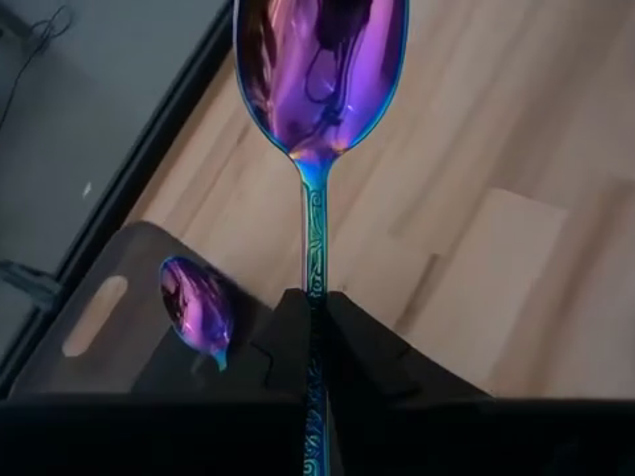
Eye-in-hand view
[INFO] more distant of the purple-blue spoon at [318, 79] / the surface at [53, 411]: The purple-blue spoon at [318, 79].
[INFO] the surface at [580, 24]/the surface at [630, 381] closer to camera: The surface at [630, 381].
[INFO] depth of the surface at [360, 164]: 11.6 inches.
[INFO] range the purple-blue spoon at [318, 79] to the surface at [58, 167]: 80.0 inches.
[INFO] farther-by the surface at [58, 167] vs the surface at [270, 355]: 66.9 inches.
